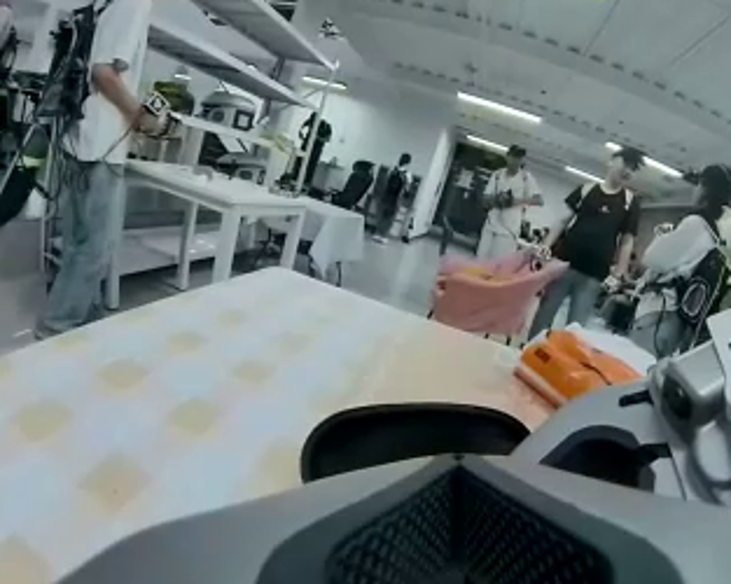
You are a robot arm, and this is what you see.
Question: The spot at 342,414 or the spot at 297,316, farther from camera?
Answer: It's the spot at 297,316.

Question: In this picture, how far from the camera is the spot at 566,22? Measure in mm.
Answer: 2373 millimeters.

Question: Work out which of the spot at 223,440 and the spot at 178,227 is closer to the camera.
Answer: the spot at 223,440

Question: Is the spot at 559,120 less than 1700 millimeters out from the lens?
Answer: nope

